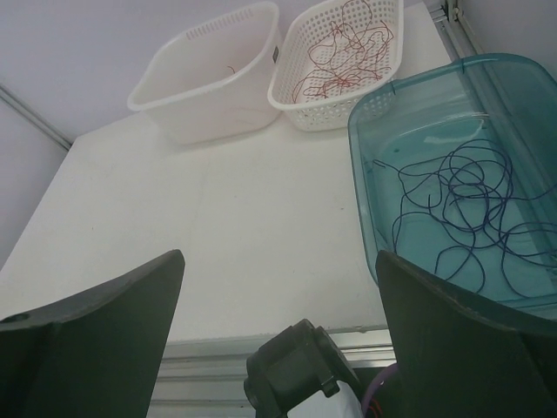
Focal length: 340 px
The spot at 446,82 and the spot at 464,344: distance, in cm? Leave out the unit.
55.3

Tell me which of the spot at 145,333 and the spot at 446,82 sits nearer to the lens.
spot at 145,333

Tell me the distance between the camera and the spot at 162,217. Use cm. Leave out the unit.
70.2

Report the depth value at the spot at 219,180. Use cm. Leave out the unit.
69.1

How far from the camera would you say the spot at 458,185 is, in cm? Leave out the unit.
46.7

